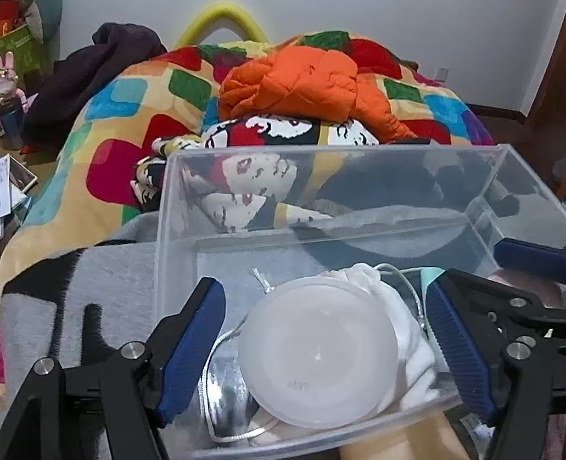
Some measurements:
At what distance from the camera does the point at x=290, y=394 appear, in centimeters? 12.4 cm
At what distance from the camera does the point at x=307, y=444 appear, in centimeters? 9.5 cm
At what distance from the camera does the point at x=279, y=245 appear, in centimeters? 24.3 cm
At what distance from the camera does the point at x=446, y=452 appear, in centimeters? 10.6 cm
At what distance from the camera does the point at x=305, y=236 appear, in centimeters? 25.0 cm
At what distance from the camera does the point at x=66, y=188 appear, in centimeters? 45.8 cm
